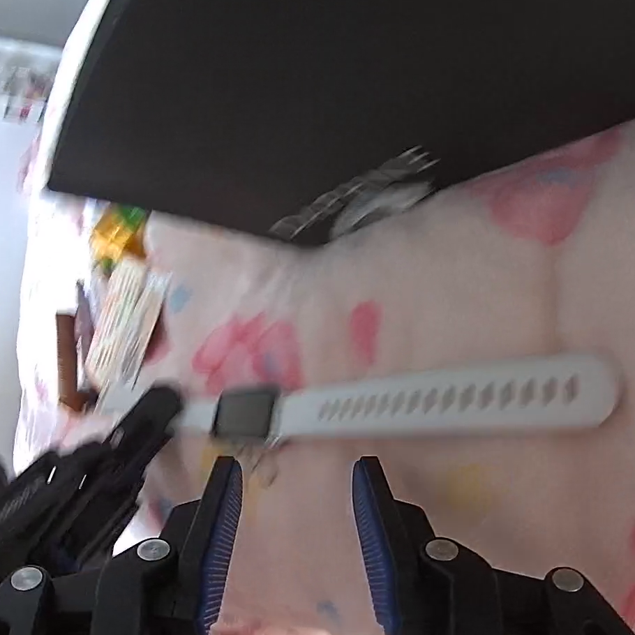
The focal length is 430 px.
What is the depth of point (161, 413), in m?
0.190
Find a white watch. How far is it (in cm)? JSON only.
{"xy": [555, 391], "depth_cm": 8.2}
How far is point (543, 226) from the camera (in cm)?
8.8
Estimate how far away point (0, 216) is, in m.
1.818
